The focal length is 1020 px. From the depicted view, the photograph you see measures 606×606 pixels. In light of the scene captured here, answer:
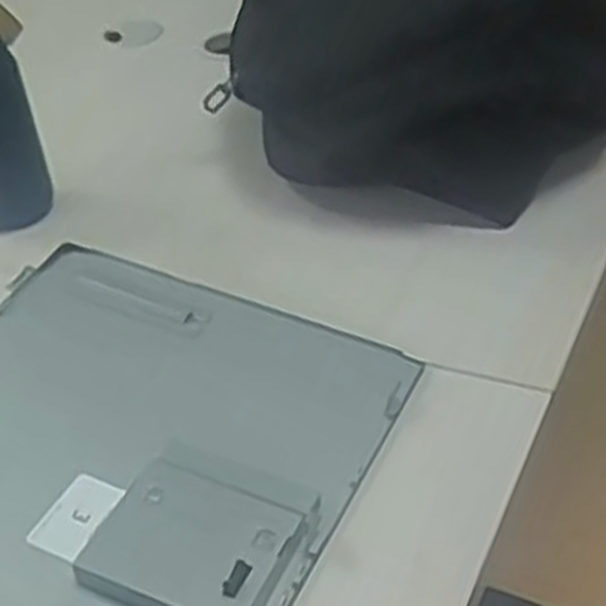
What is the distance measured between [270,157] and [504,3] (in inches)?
8.21

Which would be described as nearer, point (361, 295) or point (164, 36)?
point (361, 295)

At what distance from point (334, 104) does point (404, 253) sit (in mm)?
122

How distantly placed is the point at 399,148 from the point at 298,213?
0.093m

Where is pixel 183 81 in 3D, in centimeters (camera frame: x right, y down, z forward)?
(-12.2, -22.7, 105.7)

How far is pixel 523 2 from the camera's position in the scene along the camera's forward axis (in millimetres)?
723

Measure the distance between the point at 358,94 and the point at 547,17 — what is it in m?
0.145

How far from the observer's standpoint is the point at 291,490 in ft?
1.791

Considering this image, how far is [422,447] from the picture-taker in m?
0.589

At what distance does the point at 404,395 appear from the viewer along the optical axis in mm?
607

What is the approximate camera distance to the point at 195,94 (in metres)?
1.032

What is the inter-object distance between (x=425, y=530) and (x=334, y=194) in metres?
0.316

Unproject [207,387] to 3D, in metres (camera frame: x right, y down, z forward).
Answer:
(-0.059, 0.053, 0.635)

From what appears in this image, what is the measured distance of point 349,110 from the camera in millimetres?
756

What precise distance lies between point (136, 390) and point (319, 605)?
0.198 metres

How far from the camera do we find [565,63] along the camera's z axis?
2.479 ft

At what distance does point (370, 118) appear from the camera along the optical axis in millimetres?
752

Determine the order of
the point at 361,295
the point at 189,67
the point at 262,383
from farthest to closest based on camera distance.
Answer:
the point at 189,67
the point at 361,295
the point at 262,383

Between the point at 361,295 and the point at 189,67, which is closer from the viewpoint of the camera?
the point at 361,295

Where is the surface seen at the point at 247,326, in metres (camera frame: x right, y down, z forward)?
(-0.035, 0.015, 0.652)

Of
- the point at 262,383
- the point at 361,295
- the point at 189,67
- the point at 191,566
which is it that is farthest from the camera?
the point at 189,67

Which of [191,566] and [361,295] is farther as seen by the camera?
[361,295]

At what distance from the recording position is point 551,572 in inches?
55.91
